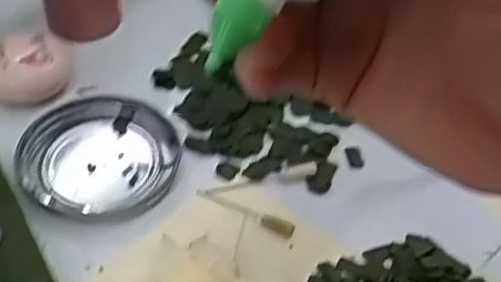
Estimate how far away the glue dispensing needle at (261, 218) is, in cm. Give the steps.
Opposite edges: (201, 191), (291, 236)
Actual size ≈ 4.7 cm
Size in pixels = sqrt((291 - 201)^2 + (236 - 191)^2) = 101 px
Focal length ≈ 650 px
Depth = focal length * actual size / size in pixels = 650 * 4.7 / 101 = 30.2 cm
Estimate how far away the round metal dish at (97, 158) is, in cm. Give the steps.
Opposite edges: (13, 158), (181, 158)
Actual size ≈ 8.4 cm
Size in pixels = 181 - 13 = 168 px
Depth = focal length * actual size / size in pixels = 650 * 8.4 / 168 = 32.5 cm
